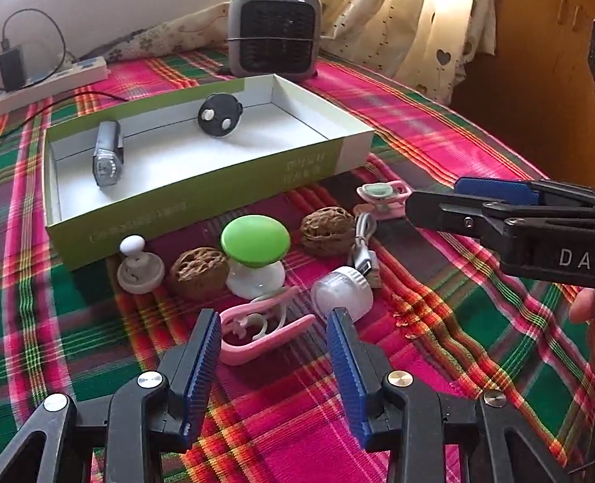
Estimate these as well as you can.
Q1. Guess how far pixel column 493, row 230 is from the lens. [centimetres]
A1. approximately 11 centimetres

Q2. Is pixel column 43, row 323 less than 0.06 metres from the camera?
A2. no

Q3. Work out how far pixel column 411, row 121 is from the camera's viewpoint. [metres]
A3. approximately 0.37 metres

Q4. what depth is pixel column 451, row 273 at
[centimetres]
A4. approximately 20 centimetres

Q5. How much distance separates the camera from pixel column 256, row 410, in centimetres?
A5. approximately 13 centimetres

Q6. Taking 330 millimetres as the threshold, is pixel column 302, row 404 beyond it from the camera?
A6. no

